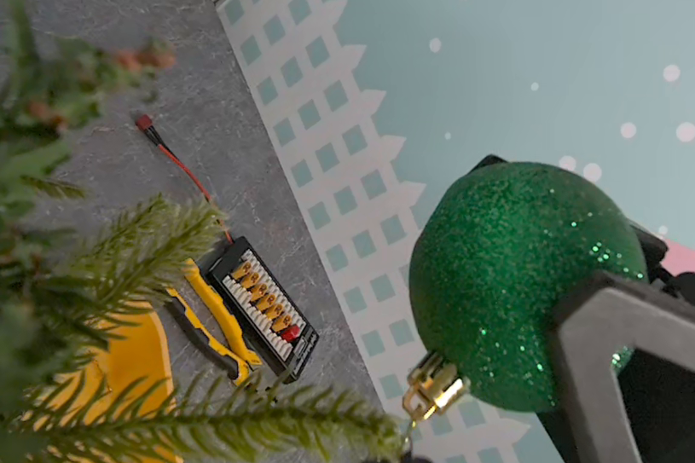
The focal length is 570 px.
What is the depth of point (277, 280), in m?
0.675
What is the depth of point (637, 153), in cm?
58.6
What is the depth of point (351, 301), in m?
0.782
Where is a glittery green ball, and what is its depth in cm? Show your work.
Pixel: (522, 230)
Endpoints: (456, 363), (583, 179)
Span in pixels = sqrt((583 - 456)^2 + (363 - 179)^2) = 224 px
Actual span ≈ 5.0 cm
Depth = focal length * actual span / span in pixels = 570 * 5.0 / 224 = 12.7 cm
